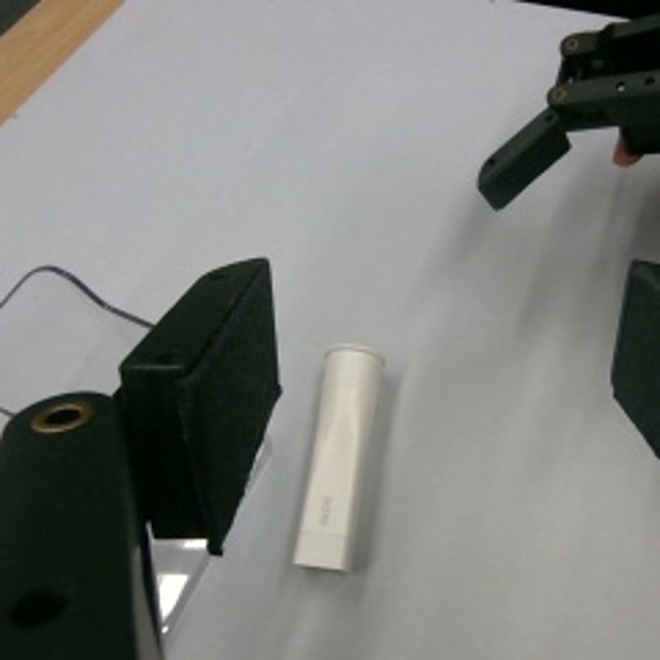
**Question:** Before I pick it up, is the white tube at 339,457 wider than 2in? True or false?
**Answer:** False

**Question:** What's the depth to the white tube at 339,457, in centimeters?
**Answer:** 23.4cm

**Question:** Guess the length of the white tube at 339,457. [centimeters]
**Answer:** 8.7cm

